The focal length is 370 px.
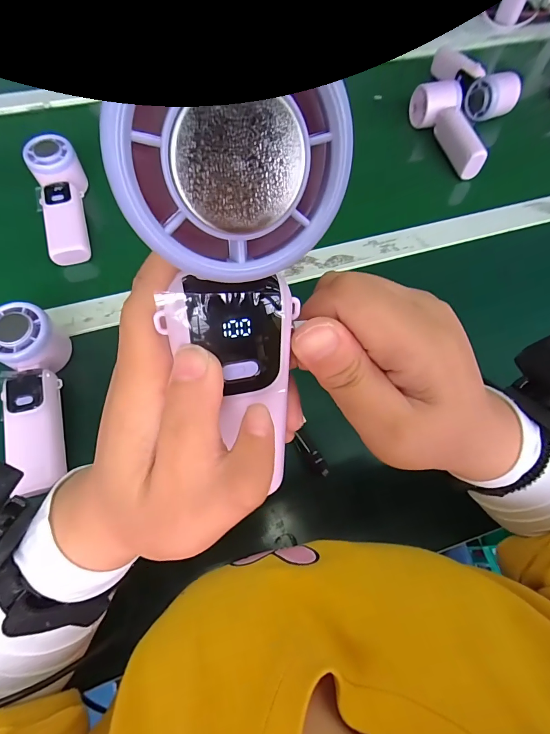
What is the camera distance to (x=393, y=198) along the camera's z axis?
2.317 ft

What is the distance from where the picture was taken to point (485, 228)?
1.626ft

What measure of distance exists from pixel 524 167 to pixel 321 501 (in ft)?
2.486

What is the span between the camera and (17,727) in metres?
0.172

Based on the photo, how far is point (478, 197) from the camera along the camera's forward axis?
0.847 metres

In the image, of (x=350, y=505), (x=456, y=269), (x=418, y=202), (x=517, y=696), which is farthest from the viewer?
(x=418, y=202)

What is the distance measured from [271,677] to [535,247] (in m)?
0.573

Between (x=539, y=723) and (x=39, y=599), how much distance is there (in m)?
0.207

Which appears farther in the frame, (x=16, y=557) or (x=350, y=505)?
(x=350, y=505)

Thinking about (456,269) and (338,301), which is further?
(456,269)

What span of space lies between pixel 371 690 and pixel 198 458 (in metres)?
0.152

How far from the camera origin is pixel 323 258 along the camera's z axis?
446 mm

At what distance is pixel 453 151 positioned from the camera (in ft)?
1.722

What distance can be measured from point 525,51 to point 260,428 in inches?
47.75

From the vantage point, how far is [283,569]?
0.774ft

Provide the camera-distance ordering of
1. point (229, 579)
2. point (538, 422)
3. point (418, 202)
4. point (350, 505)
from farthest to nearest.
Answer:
point (418, 202) → point (350, 505) → point (229, 579) → point (538, 422)

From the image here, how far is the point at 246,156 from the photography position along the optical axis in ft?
0.269

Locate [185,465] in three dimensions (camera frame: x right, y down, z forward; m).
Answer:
(-0.027, 0.029, 0.111)

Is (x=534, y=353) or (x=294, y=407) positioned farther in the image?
(x=534, y=353)

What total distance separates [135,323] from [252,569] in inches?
7.42

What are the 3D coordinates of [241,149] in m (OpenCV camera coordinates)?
(-0.007, -0.047, 0.081)

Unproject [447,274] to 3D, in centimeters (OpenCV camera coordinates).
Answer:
(27.2, -14.6, 58.6)

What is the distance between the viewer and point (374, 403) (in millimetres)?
135
